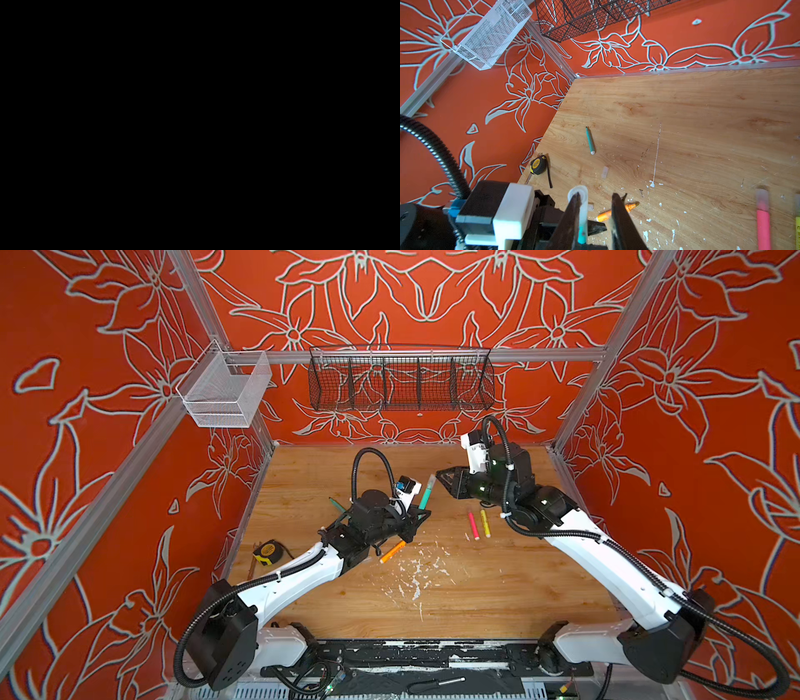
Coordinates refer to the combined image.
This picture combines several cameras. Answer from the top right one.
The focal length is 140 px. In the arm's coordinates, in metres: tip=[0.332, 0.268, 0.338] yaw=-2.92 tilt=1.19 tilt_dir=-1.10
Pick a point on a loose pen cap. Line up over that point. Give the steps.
Loose pen cap: at (604, 172)
Spot straight below the gripper: (670, 224)
Offset right in the image ≈ -0.155 m
Offset up in the image ≈ 0.133 m
Image right, in the arm's axes = (cos(yaw), sin(yaw)) = (cos(-2.92), sin(-2.92)) = (-0.976, -0.220)
Image up, in the arm's axes = (-sin(yaw), cos(yaw)) = (0.220, -0.976)
Move = offset right * image right + offset up * image up = -0.155 * (-0.976, -0.220) + 0.133 * (0.220, -0.976) = (0.181, -0.096) m
New position = tip + move = (0.332, 0.268) + (0.181, -0.096) = (0.513, 0.172) m
Length of the move = sqrt(0.181^2 + (-0.096)^2) = 0.205 m
Lined up already (within 0.02 m)? 0.205 >= 0.02, so no
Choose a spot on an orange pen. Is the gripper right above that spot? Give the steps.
Orange pen: at (604, 216)
Spot straight below the gripper: (670, 224)
Offset right in the image ≈ -0.157 m
Offset up in the image ≈ 0.021 m
Image right, in the arm's axes = (cos(yaw), sin(yaw)) = (cos(-2.92), sin(-2.92)) = (-0.976, -0.220)
Image up, in the arm's axes = (-sin(yaw), cos(yaw)) = (0.220, -0.976)
Move = offset right * image right + offset up * image up = -0.157 * (-0.976, -0.220) + 0.021 * (0.220, -0.976) = (0.158, 0.014) m
New position = tip + move = (0.332, 0.268) + (0.158, 0.014) = (0.490, 0.282) m
Length of the move = sqrt(0.158^2 + 0.014^2) = 0.159 m
Lined up (within 0.02 m)? 0.159 >= 0.02, so no
